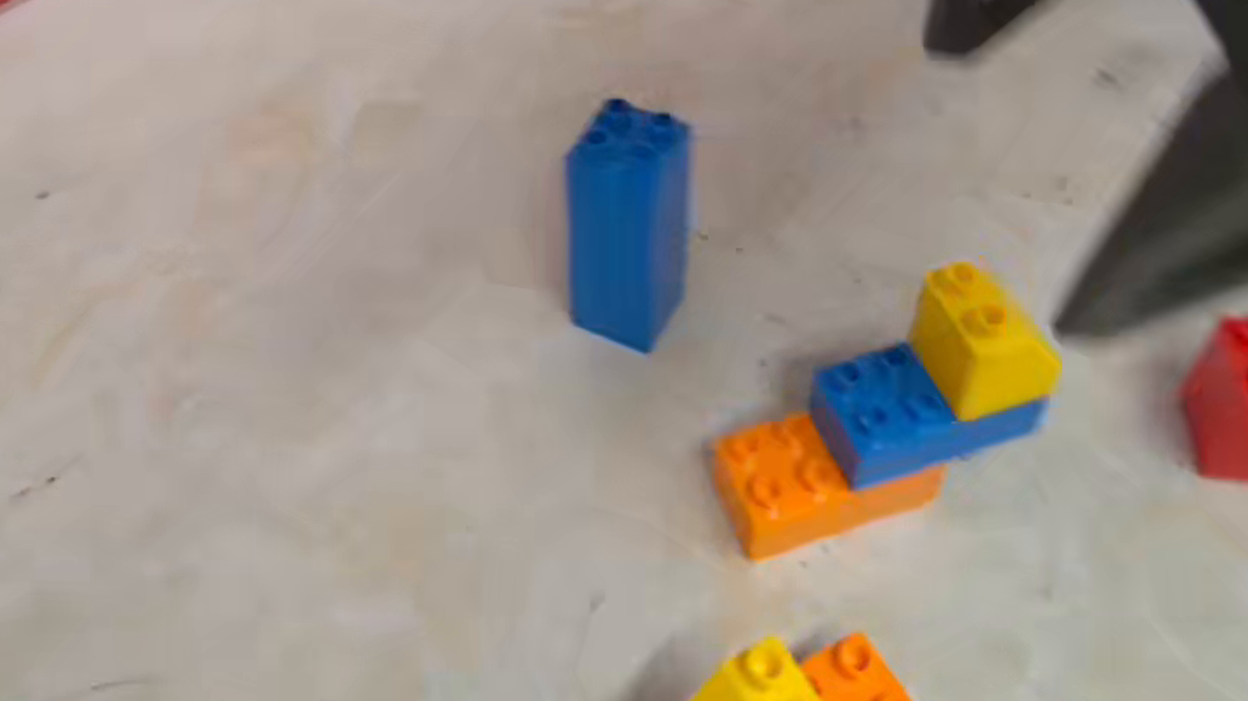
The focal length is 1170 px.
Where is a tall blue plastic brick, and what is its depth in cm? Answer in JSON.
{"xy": [627, 222], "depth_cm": 37.6}
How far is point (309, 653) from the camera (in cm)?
34.3
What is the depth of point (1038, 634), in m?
0.338
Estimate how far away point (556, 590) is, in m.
0.353
